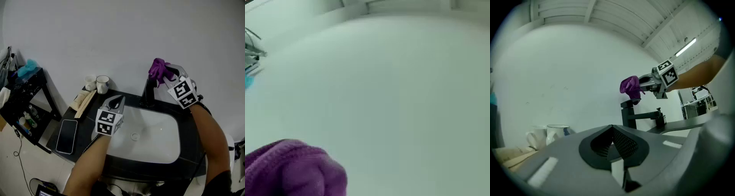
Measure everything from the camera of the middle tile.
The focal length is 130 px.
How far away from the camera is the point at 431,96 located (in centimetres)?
30.9

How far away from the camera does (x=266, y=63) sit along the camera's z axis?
1.081 metres

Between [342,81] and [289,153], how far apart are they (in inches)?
14.08

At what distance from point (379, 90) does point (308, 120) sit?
0.622ft

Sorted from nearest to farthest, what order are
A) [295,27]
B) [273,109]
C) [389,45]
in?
[273,109] < [389,45] < [295,27]

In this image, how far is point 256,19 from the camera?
1430 mm

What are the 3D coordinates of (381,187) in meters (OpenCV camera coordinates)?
(0.027, 0.116, 0.164)

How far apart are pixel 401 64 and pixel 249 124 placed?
533mm

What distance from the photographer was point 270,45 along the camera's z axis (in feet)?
5.055

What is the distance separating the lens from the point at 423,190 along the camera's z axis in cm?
15.9

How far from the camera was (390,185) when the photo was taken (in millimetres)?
167

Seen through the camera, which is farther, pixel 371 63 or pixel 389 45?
pixel 389 45

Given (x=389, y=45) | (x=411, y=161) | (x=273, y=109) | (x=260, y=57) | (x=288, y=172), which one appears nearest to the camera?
(x=288, y=172)

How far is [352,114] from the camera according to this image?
0.293 metres

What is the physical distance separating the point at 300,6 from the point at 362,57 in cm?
207.1

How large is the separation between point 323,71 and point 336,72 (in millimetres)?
73

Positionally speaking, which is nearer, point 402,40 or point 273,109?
point 273,109

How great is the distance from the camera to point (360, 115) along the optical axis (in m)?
0.285

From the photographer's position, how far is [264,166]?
0.064m

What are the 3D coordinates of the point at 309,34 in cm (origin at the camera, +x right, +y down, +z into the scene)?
(-77.5, -99.2, 186.2)

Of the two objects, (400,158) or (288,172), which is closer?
(288,172)

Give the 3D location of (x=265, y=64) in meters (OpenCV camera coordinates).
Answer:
(-0.929, -0.387, 1.061)

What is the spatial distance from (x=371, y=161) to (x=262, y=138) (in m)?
0.278
